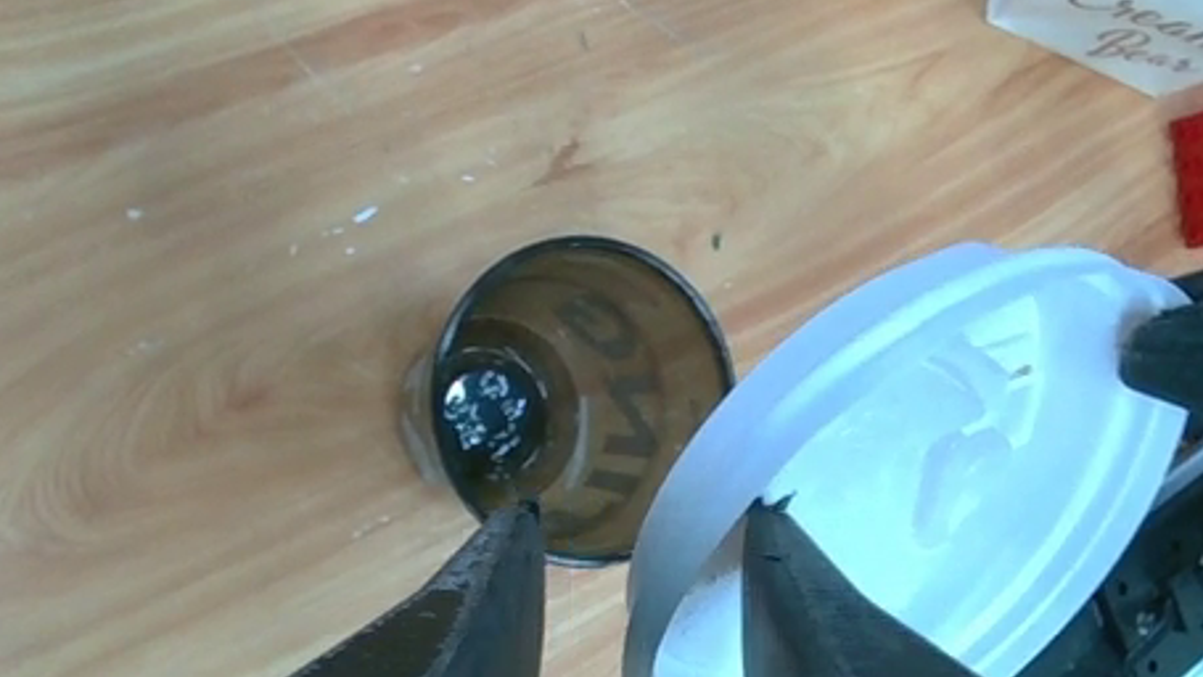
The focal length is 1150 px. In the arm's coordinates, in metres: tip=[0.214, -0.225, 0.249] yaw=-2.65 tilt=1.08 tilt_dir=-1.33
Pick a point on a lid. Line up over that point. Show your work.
Lid: at (942, 464)
Going straight down, the gripper lands at: (641, 525)
Gap right in the picture ~ 0.043 m
Gap up in the picture ~ 0.010 m
Picture right, in the arm's axes = (cos(yaw), sin(yaw)) = (cos(-2.65), sin(-2.65)) = (-0.882, -0.472)
Picture up, in the arm's axes = (-sin(yaw), cos(yaw)) = (0.472, -0.882)
Move = gap right * picture right + gap up * picture up = 0.043 * (-0.882, -0.472) + 0.010 * (0.472, -0.882) = (-0.033, -0.029) m
New position = tip + move = (0.214, -0.225) + (-0.033, -0.029) = (0.181, -0.254) m
Length of the move = sqrt((-0.033)**2 + (-0.029)**2) = 0.044 m
Lined up already (within 0.02 m)? 0.044 >= 0.02, so no
